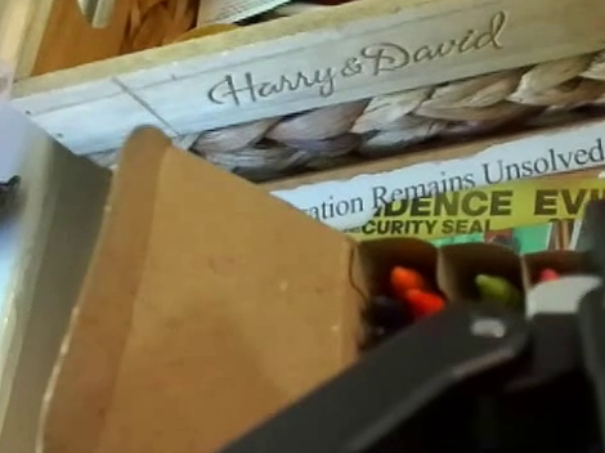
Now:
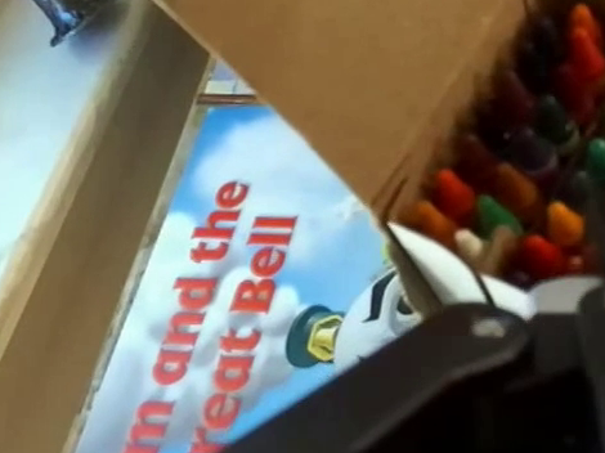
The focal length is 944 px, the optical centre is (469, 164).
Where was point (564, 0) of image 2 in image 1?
[384, 268]
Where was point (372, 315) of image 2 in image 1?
out of view
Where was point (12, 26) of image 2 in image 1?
out of view
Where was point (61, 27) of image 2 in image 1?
out of view
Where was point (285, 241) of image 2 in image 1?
hidden
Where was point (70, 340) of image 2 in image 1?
out of view
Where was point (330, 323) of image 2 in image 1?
out of view
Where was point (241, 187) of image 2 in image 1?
hidden
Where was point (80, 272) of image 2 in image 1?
out of view
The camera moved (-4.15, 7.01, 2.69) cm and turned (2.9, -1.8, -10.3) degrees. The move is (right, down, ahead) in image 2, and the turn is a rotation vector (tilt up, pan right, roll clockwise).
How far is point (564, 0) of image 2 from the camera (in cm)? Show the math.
Match in image 1: (384, 268)
Lens distortion: small
Corrected for the turn = (384, 268) rotated by (-2.9, 1.8, 10.3) degrees = (392, 302)
Disparity in y = 302 - 0 = 302 px
Pixels from centre = 302 - 164 = 138 px
Depth = (focal length * move down - pixels from centre * move ahead) / disparity = (944 * 7.01 - 138 * 2.69) / 302 = (6617.44 - 371.22) / 302 = 6246.22 / 302 = 20.7 cm
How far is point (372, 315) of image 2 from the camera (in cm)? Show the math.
Match in image 1: out of view, so can't triangulate
Estimated depth: about 31.2 cm
